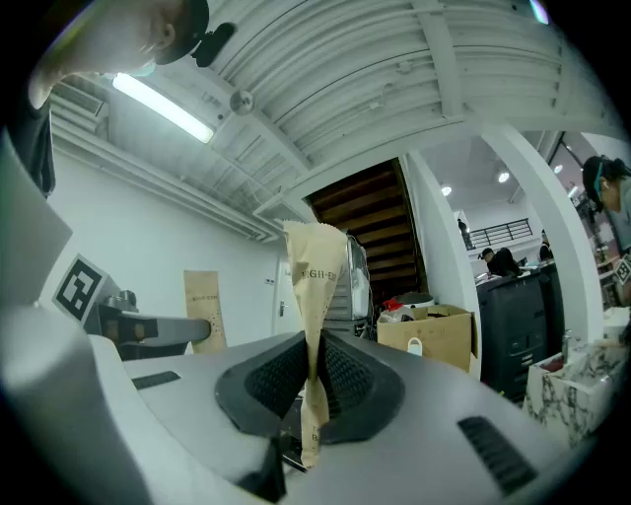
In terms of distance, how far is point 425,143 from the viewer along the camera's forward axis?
1075mm

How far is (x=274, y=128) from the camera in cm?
117.4

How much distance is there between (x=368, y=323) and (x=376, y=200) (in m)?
1.46

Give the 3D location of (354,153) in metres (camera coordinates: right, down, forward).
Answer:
(0.384, -1.019, 1.309)

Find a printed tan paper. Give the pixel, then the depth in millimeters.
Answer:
(316,261), 99 millimeters

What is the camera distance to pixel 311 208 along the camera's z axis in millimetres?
2099

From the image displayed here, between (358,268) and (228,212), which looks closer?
(358,268)

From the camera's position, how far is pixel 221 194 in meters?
2.04

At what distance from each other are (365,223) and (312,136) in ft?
4.27

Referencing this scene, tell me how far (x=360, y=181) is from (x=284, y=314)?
280.3 centimetres

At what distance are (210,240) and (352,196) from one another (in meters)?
2.22

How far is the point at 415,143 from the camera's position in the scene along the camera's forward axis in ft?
3.62

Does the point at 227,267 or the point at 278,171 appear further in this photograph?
the point at 227,267

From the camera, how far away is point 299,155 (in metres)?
1.46

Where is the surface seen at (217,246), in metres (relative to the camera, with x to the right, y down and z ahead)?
(-1.580, -0.134, 2.126)

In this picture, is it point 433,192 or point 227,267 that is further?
point 227,267

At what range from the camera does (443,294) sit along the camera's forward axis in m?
1.22

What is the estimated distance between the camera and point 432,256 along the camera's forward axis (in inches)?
61.48
